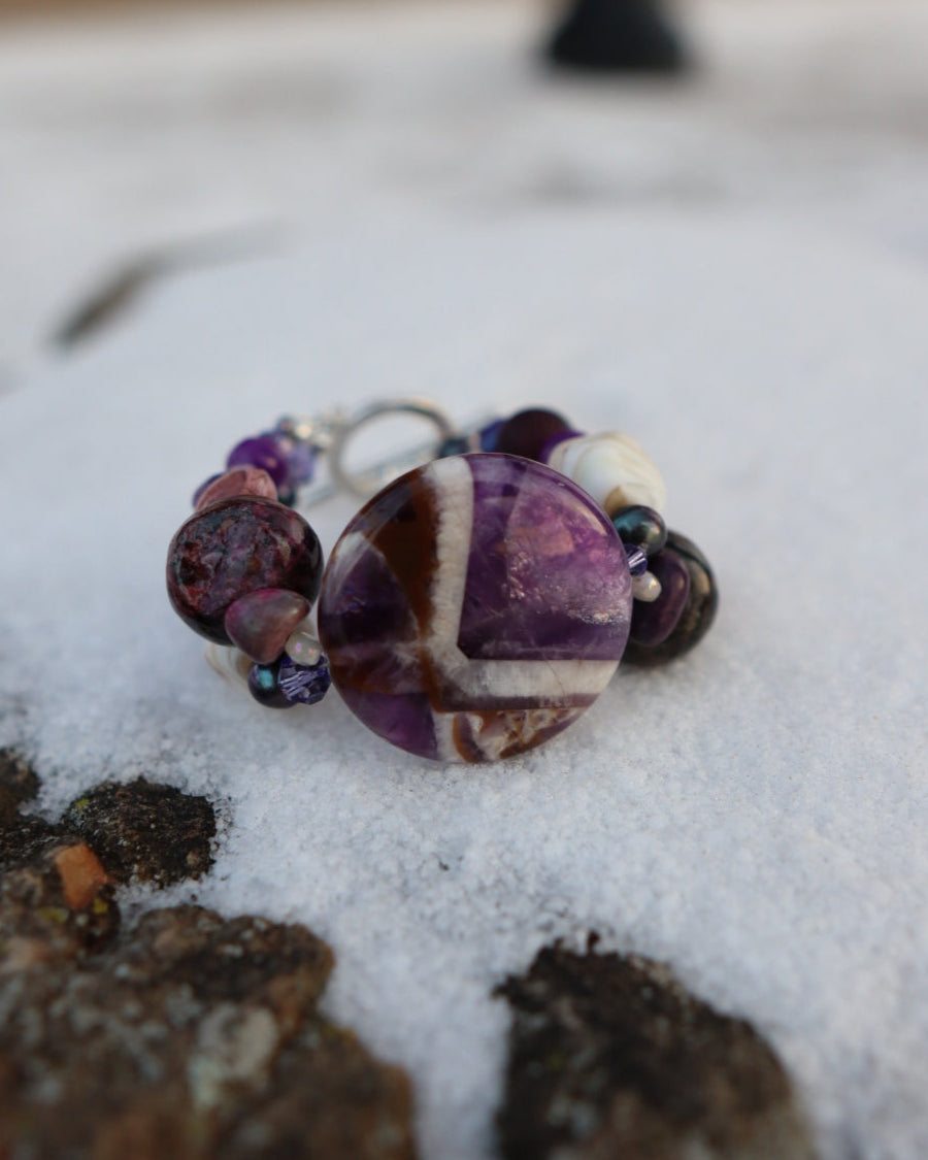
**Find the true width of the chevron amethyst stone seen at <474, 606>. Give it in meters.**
0.035 m

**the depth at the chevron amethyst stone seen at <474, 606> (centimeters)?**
14.9 cm

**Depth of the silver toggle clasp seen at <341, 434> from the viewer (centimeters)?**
19.6 cm

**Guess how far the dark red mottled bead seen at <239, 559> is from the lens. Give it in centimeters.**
15.8 cm

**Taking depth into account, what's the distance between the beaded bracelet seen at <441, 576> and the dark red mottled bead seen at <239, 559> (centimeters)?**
2.6 cm

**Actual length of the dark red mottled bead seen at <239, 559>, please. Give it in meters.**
0.019 m

